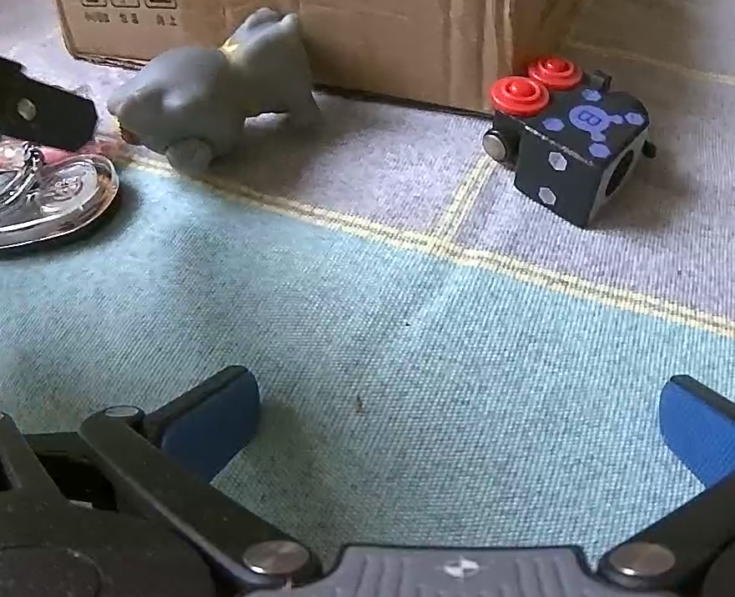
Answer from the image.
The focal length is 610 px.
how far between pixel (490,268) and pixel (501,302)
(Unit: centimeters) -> 1.3 centimeters
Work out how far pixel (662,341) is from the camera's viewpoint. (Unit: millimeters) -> 161 millimeters
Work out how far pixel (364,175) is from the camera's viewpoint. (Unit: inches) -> 8.6 inches
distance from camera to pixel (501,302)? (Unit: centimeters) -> 17.6 centimeters
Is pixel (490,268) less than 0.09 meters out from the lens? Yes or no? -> no
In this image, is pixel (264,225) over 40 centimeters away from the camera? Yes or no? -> no
